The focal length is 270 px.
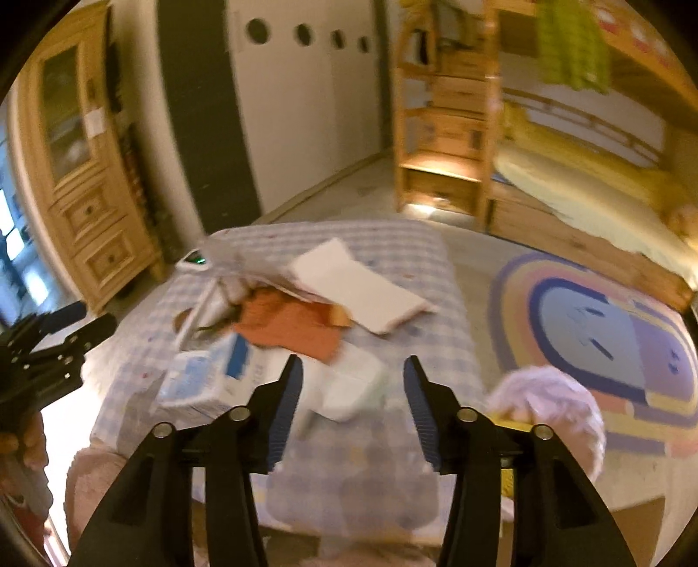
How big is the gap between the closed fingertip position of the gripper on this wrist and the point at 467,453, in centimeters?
7.9

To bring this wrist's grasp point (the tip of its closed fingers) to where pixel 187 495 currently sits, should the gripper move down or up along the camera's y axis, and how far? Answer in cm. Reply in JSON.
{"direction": "down", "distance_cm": 1.8}

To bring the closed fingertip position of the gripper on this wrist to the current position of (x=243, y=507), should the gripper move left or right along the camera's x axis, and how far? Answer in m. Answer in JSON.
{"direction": "left", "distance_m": 0.025}

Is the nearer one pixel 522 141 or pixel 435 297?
pixel 435 297

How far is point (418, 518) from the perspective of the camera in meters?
0.150

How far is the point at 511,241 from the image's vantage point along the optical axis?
1164 mm

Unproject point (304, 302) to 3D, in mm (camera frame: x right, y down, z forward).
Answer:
(-48, 6, 270)

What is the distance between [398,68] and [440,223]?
830 millimetres

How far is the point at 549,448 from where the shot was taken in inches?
1.97

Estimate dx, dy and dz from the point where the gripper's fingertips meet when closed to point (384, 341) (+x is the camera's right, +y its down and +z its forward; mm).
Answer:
(33, 11, 155)

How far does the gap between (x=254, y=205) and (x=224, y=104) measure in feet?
1.883

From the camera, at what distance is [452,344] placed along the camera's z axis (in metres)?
0.279

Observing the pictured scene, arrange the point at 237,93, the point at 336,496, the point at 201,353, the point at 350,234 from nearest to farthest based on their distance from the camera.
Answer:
the point at 336,496, the point at 201,353, the point at 350,234, the point at 237,93

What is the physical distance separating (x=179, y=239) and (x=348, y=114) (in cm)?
147.6

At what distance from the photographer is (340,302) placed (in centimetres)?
33.2

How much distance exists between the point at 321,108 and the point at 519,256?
4.827 ft

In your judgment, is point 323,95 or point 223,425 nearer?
point 223,425

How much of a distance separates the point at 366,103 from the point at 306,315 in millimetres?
2243

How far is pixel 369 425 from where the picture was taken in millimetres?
217

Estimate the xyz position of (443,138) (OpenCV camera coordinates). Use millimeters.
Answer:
(536, -934, 1316)

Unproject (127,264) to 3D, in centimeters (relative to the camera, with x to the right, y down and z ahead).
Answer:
(-102.1, -14.6, 89.9)

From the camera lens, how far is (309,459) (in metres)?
0.196

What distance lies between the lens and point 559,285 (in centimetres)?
91.4

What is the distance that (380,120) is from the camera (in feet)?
6.868

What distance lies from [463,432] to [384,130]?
2.711m

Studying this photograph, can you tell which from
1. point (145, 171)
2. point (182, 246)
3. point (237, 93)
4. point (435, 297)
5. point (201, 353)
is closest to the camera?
point (201, 353)
